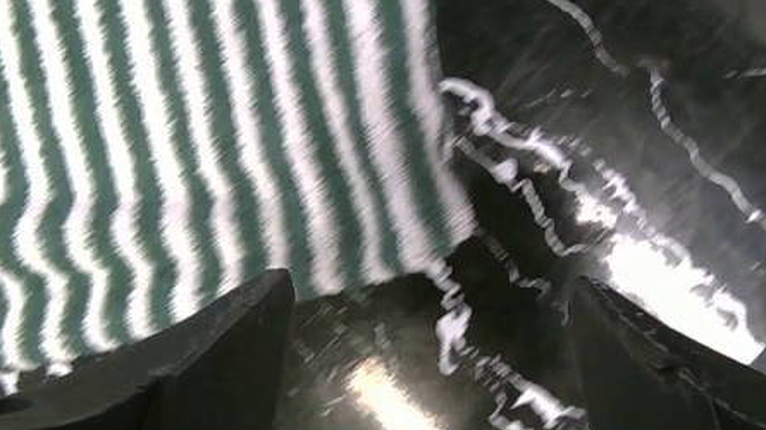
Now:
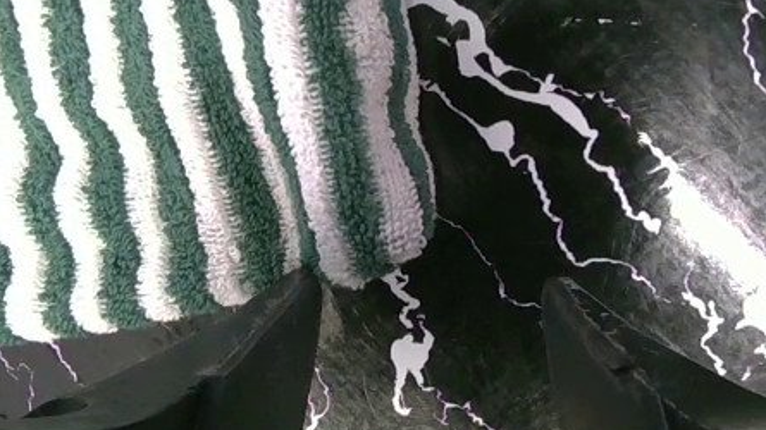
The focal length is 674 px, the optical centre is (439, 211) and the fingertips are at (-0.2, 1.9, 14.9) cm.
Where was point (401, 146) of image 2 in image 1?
[448, 173]
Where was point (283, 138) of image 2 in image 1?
[373, 171]
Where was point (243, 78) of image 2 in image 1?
[341, 138]
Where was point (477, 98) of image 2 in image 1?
[487, 149]
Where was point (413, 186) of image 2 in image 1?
[460, 198]
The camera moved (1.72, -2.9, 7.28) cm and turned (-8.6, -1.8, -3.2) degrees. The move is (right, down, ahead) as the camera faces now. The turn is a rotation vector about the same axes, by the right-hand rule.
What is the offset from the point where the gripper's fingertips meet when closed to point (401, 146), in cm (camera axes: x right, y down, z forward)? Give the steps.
Same point in image 1: (448, 173)
Lens distortion: small
With the camera's turn undone = (448, 173) rotated by (8.6, 1.8, 3.2) degrees = (475, 71)
Shift in y = 71 - 146 = -75 px
Pixels from centre = 71 - 211 = -140 px
Depth = (focal length * move down - pixels from centre * move ahead) / shift = (674 * (-2.9) - (-140) * 7.28) / (-75) = (-1954.6 - (-1019.2)) / (-75) = -935.4 / (-75) = 12.5 cm
Right of the camera = (x - centre x) * depth / focal length = (401 - 439) * 12.5 / 674 = -0.7 cm
Down from the camera = (y - centre y) * depth / focal length = (146 - 211) * 12.5 / 674 = -1.2 cm
From the fingertips = (right, down, depth) - fingertips = (-0.7, -1.2, 12.5) - (-0.2, 1.9, 14.9) = (-0.5, -3.1, -2.4) cm
Is that point where the fingertips would close? no
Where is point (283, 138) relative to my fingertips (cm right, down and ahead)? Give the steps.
Same point in image 1: (373, 171)
Lens distortion: small
With the camera's turn undone = (373, 171) rotated by (8.6, 1.8, 3.2) degrees = (398, 65)
Shift in x = 398 - 283 = 115 px
Pixels from centre = 398 - 439 = -41 px
Depth = (focal length * move right - pixels from centre * move ahead) / shift = (674 * 1.72 - (-41) * 7.28) / 115 = (1159.28 - (-298.48)) / 115 = 1457.76 / 115 = 12.7 cm
Right of the camera = (x - centre x) * depth / focal length = (283 - 439) * 12.7 / 674 = -2.9 cm
Down from the camera = (y - centre y) * depth / focal length = (138 - 211) * 12.7 / 674 = -1.4 cm
From the fingertips = (right, down, depth) - fingertips = (-2.9, -1.4, 12.7) - (-0.2, 1.9, 14.9) = (-2.7, -3.3, -2.2) cm
Is that point where the fingertips would close? no
